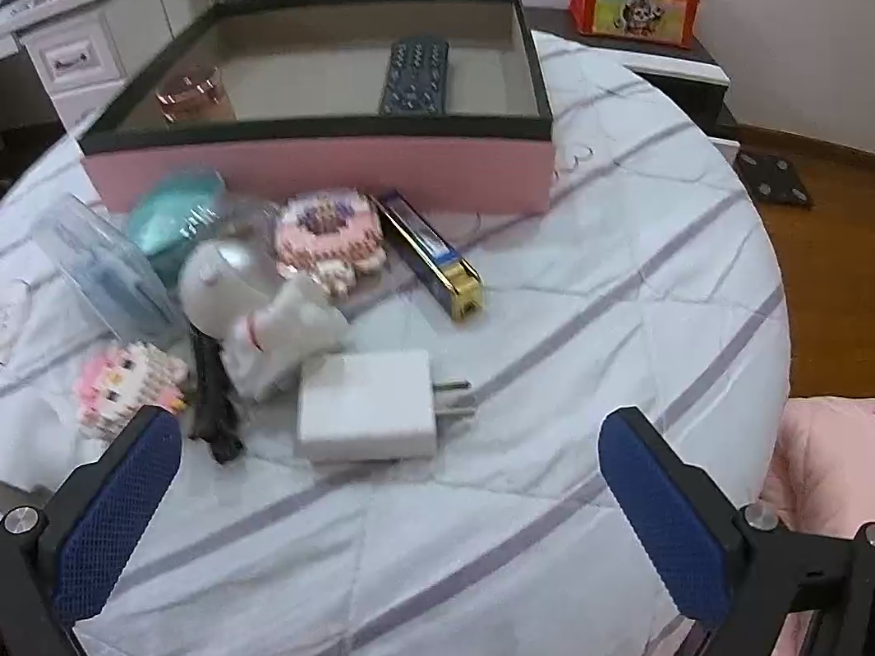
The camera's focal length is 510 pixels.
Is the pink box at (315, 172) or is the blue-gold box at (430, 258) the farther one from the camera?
The pink box
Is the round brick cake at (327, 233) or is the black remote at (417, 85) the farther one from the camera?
The black remote
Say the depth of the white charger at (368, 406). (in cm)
Approx. 18.0 cm
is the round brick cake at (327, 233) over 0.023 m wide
Yes
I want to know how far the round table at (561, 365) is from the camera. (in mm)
Approx. 199 mm
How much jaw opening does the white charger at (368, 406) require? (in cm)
Approx. 4.2 cm
